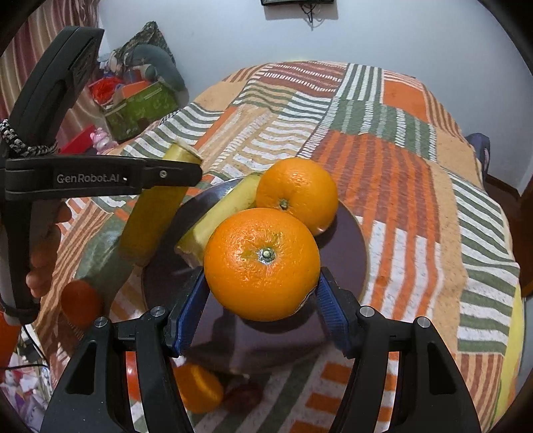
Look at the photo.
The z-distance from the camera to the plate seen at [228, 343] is 12.4 centimeters.
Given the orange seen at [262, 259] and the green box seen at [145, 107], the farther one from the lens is the green box.
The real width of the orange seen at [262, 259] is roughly 5.8 centimeters.
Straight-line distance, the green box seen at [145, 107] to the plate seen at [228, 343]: 154.4 centimeters.
